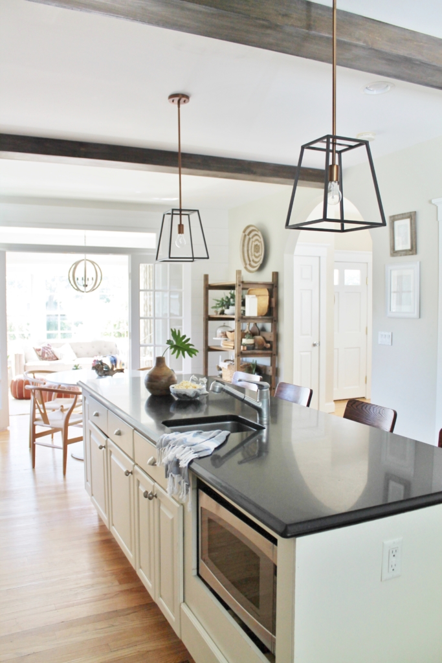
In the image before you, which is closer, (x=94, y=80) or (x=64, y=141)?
(x=94, y=80)

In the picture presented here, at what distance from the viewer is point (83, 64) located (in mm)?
2438

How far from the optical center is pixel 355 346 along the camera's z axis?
735 cm

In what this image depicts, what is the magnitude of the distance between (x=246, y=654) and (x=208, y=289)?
4953mm

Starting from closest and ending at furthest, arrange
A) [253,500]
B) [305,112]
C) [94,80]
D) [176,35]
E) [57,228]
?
[253,500]
[176,35]
[94,80]
[305,112]
[57,228]

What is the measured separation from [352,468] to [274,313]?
3768mm

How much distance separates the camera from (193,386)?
275 centimetres

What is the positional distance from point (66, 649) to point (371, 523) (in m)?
1.54

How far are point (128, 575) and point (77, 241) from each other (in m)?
7.58

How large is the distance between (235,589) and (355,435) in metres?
0.82

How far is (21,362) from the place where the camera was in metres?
8.71

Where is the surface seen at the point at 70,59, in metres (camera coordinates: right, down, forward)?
(-0.71, -1.29, 2.39)

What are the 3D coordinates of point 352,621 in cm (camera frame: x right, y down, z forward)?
(34, 75, 130)

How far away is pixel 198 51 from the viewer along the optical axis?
232cm

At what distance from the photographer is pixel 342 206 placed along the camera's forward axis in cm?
169

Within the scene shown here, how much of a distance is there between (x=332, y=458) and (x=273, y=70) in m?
1.91

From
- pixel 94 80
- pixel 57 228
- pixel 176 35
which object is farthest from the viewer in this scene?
pixel 57 228

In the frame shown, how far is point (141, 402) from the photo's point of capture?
2.72 m

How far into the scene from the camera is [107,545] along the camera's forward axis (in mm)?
3033

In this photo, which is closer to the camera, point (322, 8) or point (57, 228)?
point (322, 8)

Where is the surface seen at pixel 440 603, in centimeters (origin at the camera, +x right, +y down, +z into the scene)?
(65, 81, 149)

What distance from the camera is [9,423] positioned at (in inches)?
238
